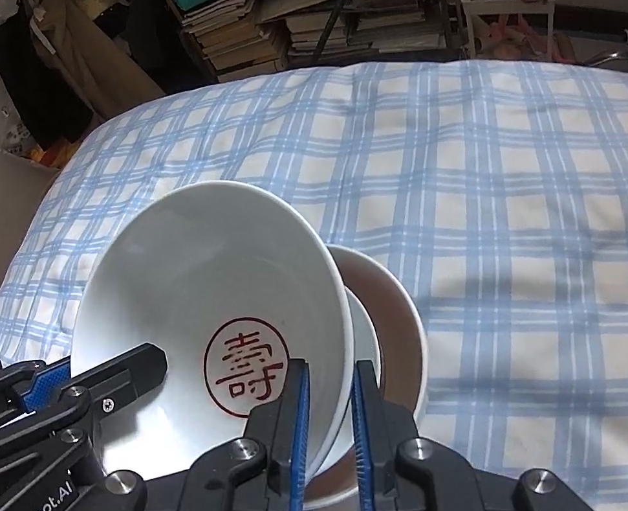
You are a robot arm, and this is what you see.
Estimate how far from the lens the spot at (x=274, y=441) is. Answer in centimetres. Number only. 8
How far is the brown-lined bowl @ (x=398, y=318) from me, looking through this camera in centimetres? Number only. 17
which of the quilt @ (x=555, y=228) and the spot at (x=219, y=465) does the camera see from farther away quilt @ (x=555, y=228)
What's the depth of the spot at (x=621, y=255) in this frame in centimetres? Number only. 20
How much is the distance from the quilt @ (x=555, y=228) to the brown-lined bowl @ (x=398, y=318) in centimetres? Number only. 14
How much distance separates the camera from the spot at (x=216, y=37) in centimetres? Number only. 94
What distance is the spot at (x=616, y=435) from the camera at in centimetres? Number only. 15
